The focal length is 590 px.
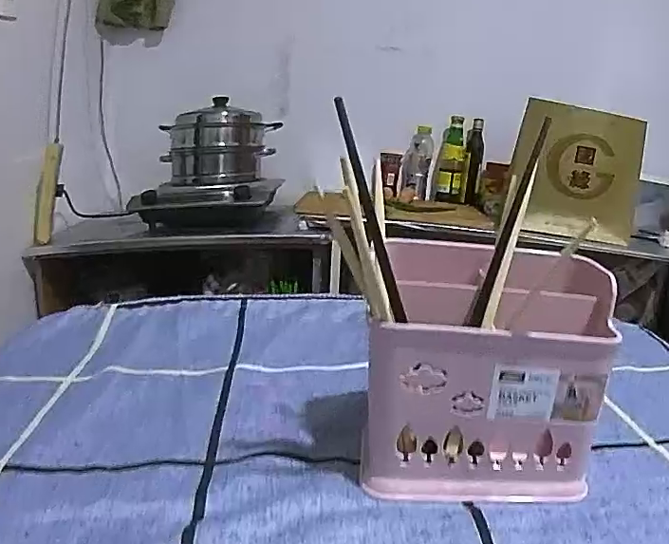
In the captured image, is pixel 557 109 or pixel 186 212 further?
pixel 186 212

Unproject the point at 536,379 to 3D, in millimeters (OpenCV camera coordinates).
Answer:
(113, 58, 309)

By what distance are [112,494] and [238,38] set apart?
1.57 meters

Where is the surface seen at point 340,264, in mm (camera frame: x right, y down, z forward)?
(12, -17, 1300)

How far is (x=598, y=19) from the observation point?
5.106 feet

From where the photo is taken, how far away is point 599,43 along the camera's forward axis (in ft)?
5.16

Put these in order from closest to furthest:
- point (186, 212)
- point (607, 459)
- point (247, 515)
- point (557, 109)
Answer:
point (247, 515) < point (607, 459) < point (557, 109) < point (186, 212)

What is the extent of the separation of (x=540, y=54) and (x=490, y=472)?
157.6 centimetres

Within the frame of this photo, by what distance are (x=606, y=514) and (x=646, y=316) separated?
1467mm

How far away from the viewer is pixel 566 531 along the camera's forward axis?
288 mm

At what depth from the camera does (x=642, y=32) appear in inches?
60.94

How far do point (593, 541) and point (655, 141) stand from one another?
66.31 inches

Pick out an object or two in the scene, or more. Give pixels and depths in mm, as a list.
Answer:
- pink utensil basket [484,411]: 317 mm
- steamer pot [221,150]: 1391 mm
- metal counter [169,240]: 1266 mm
- gold box [582,174]: 1227 mm

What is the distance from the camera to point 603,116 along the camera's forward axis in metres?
1.18

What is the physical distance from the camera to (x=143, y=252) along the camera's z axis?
143.8 cm

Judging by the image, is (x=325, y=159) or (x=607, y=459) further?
(x=325, y=159)

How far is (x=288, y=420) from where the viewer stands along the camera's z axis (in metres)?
0.42

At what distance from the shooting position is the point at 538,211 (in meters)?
1.28
